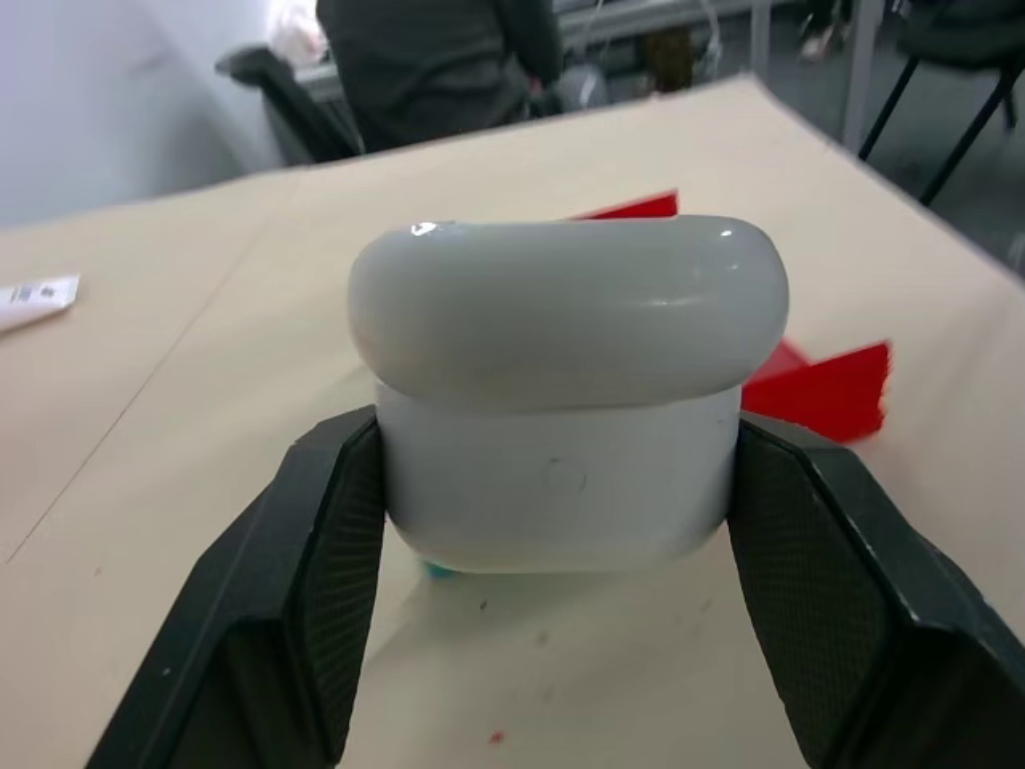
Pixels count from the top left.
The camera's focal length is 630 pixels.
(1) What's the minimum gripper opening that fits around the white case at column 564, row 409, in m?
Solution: 0.05 meters
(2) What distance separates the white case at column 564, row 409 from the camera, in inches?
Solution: 3 inches
